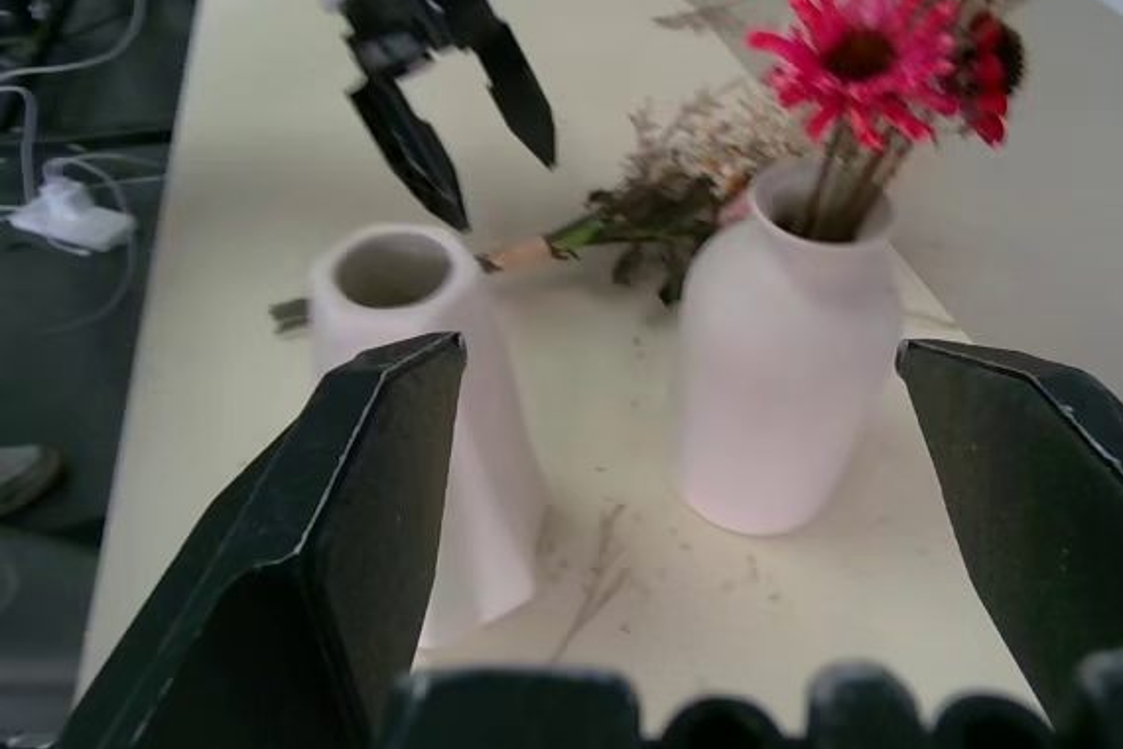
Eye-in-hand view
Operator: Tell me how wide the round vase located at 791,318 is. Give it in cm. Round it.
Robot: 7 centimeters.
